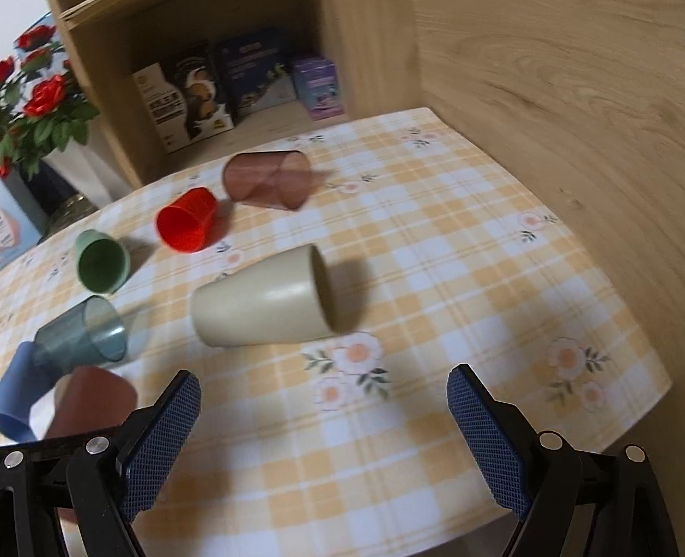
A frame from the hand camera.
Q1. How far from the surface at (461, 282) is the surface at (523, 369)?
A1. About 9.8 cm.

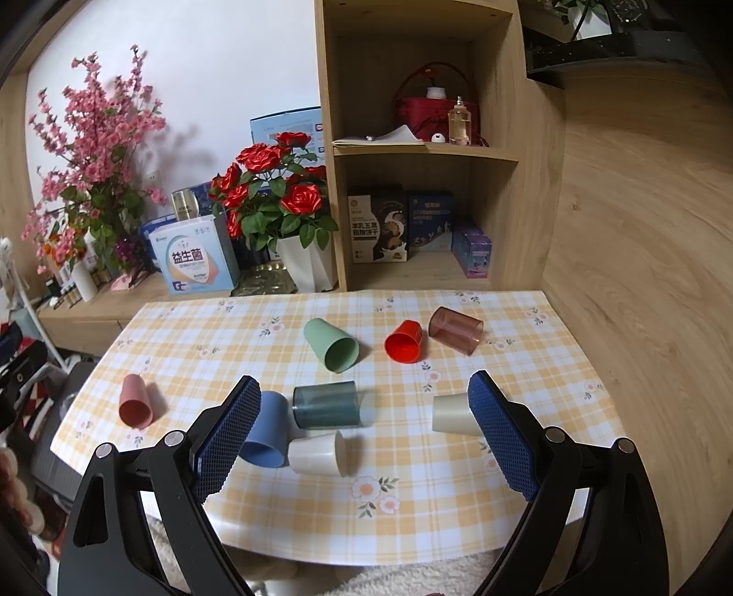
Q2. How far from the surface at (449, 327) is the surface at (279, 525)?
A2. About 43.6 cm.

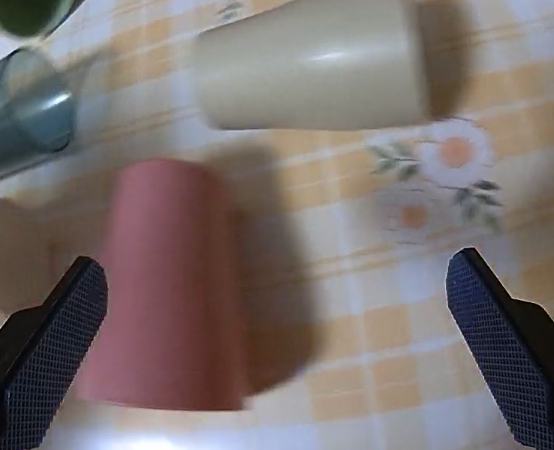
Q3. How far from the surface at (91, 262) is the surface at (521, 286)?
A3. About 18.3 cm.

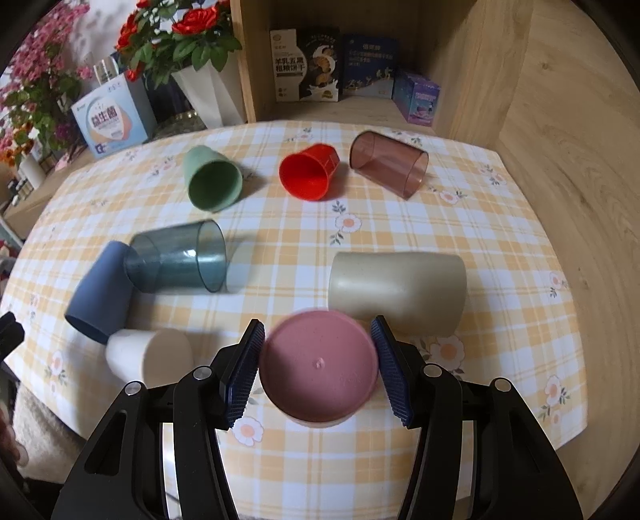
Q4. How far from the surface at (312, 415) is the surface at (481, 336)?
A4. About 21.1 cm.

